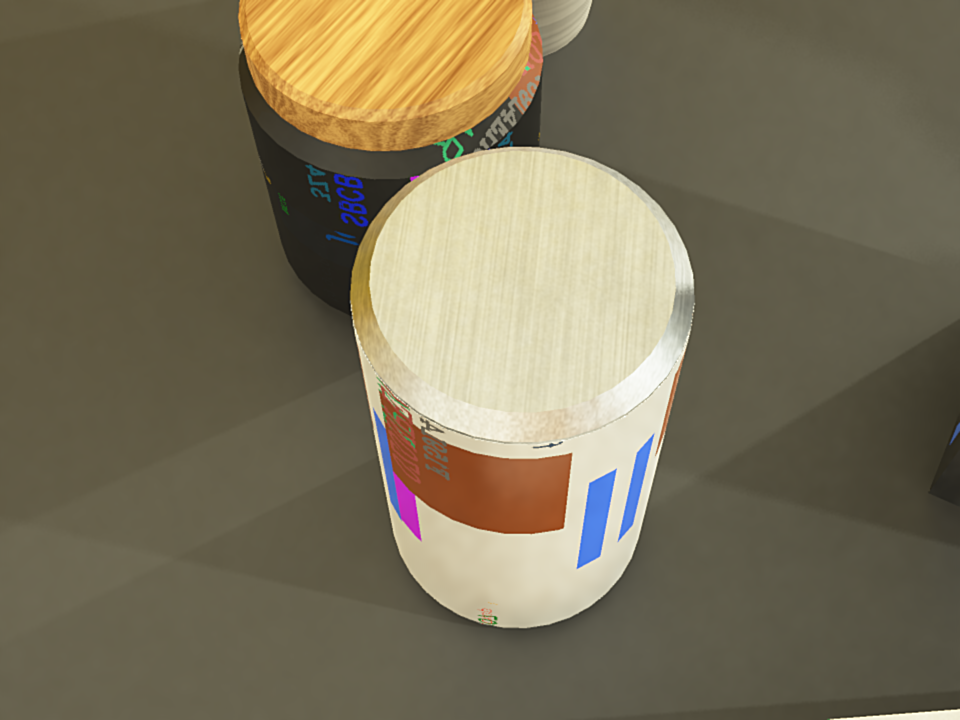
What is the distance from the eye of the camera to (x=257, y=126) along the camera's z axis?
337 millimetres

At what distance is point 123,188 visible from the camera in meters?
0.418

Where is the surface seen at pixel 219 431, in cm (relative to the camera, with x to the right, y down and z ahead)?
(-7.2, 2.0, 37.9)

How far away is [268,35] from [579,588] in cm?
15.1

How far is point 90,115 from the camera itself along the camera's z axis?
43.2 centimetres

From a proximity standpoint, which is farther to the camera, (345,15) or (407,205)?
(345,15)

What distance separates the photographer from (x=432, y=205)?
267 mm

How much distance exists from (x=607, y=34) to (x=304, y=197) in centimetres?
14.7

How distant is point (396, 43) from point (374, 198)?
0.038 meters

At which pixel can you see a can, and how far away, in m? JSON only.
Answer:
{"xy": [520, 375], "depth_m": 0.249}

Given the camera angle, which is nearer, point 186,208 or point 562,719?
point 562,719

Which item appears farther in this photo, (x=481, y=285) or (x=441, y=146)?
(x=441, y=146)

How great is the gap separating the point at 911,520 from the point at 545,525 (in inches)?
5.08

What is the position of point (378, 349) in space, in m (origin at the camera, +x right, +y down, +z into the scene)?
(-0.019, -0.002, 0.254)

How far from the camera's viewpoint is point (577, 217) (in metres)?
0.265

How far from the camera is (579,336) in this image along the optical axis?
0.253 m

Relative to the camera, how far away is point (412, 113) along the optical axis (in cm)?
31.1

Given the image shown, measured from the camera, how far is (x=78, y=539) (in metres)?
0.365
